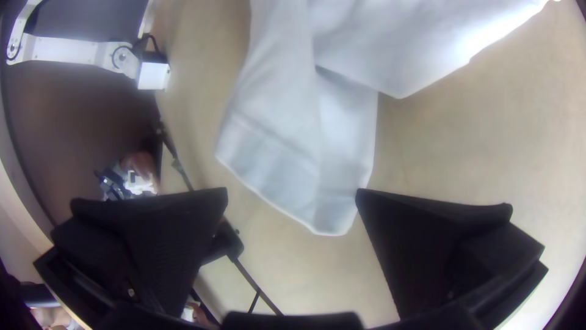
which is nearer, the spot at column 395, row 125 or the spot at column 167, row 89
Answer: The spot at column 395, row 125
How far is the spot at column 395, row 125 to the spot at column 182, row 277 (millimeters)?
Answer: 133 mm
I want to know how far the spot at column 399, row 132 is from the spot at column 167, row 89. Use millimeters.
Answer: 386 mm
